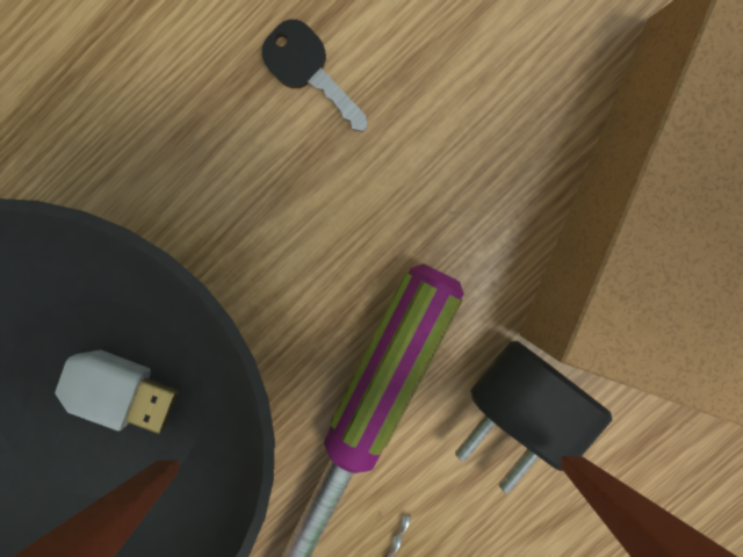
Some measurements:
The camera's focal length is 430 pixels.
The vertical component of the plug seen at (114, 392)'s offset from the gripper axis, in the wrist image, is 15 mm up.
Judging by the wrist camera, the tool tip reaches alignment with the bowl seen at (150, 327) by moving up.
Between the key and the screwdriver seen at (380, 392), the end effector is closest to the screwdriver.
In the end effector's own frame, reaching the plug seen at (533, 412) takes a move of 49 mm to the right, 11 mm up and 10 mm forward.
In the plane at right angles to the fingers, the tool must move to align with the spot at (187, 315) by 58 mm to the left and 39 mm up.
